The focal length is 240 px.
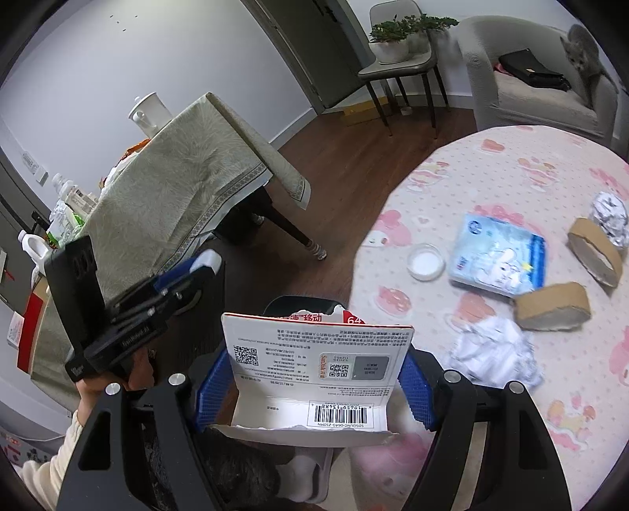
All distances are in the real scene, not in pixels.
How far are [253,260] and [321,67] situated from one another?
6.717ft

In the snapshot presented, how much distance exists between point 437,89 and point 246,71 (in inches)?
57.39

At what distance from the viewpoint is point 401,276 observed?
0.601 ft

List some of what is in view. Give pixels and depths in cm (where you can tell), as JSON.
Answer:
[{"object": "blue wipes pack", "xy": [499, 259], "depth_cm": 13.4}, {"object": "pink-patterned cloth", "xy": [491, 165], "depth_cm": 19.4}, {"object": "foil ball", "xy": [609, 214]}, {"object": "small white lid", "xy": [426, 262], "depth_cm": 17.7}]

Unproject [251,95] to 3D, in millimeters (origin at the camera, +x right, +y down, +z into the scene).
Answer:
(-512, -1389, 1570)

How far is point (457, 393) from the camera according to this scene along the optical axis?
5.9cm

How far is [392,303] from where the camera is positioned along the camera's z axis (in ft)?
0.573

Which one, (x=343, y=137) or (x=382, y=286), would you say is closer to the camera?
(x=382, y=286)

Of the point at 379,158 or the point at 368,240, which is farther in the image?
the point at 379,158

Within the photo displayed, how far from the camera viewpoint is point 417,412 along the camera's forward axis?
69mm

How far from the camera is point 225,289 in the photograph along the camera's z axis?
3.804ft

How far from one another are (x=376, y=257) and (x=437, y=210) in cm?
7.5

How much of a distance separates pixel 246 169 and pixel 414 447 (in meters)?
0.606

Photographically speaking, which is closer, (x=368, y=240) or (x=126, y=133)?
(x=368, y=240)

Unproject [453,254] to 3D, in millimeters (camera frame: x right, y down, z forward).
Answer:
(102, -8, 155)

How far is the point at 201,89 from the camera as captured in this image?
128.4 centimetres

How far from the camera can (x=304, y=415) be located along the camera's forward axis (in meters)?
0.095

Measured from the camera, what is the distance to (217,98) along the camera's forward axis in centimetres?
44.5
